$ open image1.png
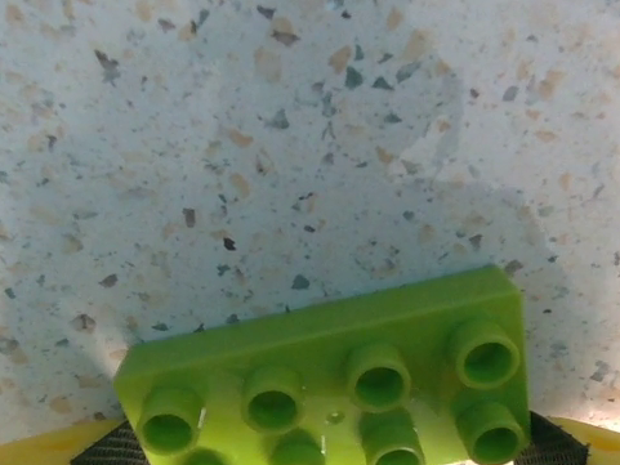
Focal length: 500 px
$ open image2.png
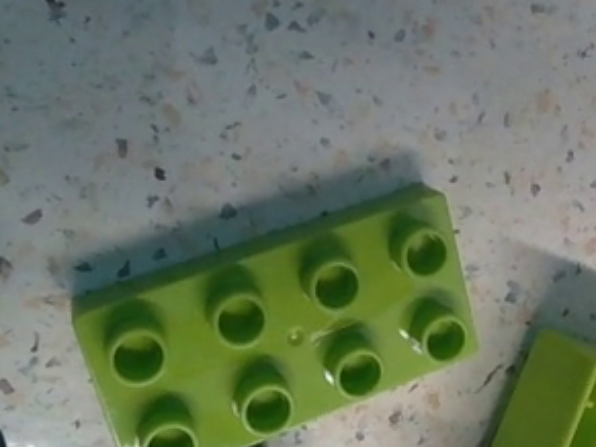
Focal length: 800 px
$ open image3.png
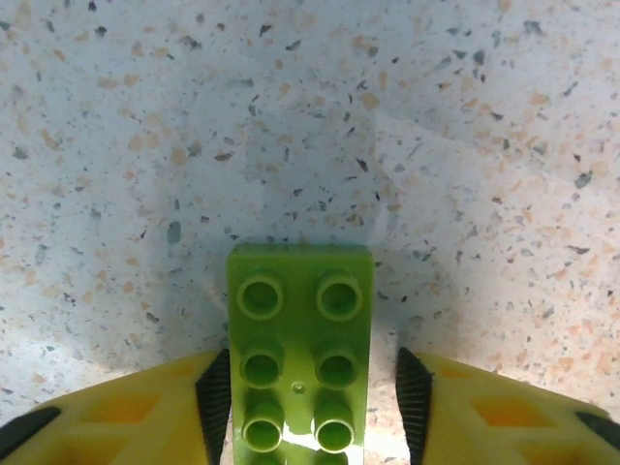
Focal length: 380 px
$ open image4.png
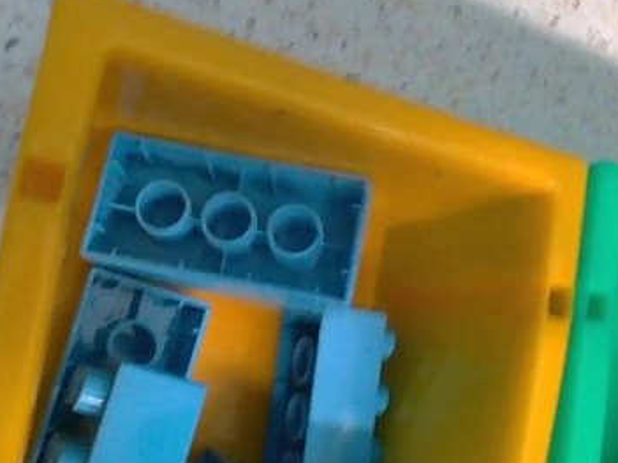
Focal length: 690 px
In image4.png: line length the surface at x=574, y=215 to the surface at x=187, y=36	9.4 cm.
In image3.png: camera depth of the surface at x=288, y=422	9.0 cm.
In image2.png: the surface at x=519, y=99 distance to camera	14.5 cm.
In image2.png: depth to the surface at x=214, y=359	13.1 cm.
